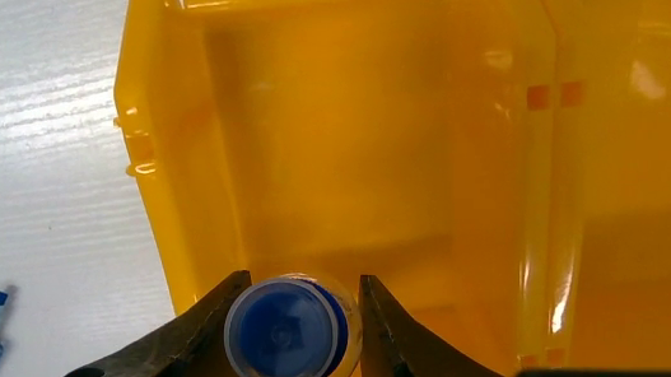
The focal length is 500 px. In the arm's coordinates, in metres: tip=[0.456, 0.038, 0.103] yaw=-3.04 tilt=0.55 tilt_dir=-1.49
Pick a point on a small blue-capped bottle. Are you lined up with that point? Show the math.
Small blue-capped bottle: pixel (293, 329)
Where the gripper would land: (303, 284)
Offset right in the picture ~ -0.001 m
Offset up in the picture ~ 0.002 m
Picture right, in the arm's axes = (cos(yaw), sin(yaw)) = (cos(-3.04), sin(-3.04)) = (-0.995, -0.101)
Picture up, in the arm's axes = (-sin(yaw), cos(yaw)) = (0.101, -0.995)
Move = offset right * picture right + offset up * picture up = -0.001 * (-0.995, -0.101) + 0.002 * (0.101, -0.995) = (0.001, -0.002) m
Target = tip + move = (0.456, 0.038) + (0.001, -0.002) = (0.457, 0.036) m
Distance to move = sqrt(0.001**2 + (-0.002)**2) = 0.002 m
Lined up (within 0.02 m)? 0.002 < 0.02, so yes
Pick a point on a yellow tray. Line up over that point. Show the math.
Yellow tray: pixel (462, 110)
Where the gripper would land: (303, 284)
Offset right in the picture ~ 0.063 m
Offset up in the picture ~ 0.044 m
Picture right, in the arm's axes = (cos(yaw), sin(yaw)) = (cos(-3.04), sin(-3.04)) = (-0.995, -0.101)
Picture up, in the arm's axes = (-sin(yaw), cos(yaw)) = (0.101, -0.995)
Move = offset right * picture right + offset up * picture up = 0.063 * (-0.995, -0.101) + 0.044 * (0.101, -0.995) = (-0.058, -0.050) m
Target = tip + move = (0.456, 0.038) + (-0.058, -0.050) = (0.398, -0.012) m
Distance to move = sqrt((-0.058)**2 + (-0.050)**2) = 0.077 m
Already lined up (within 0.02 m)? 0.077 >= 0.02, so no
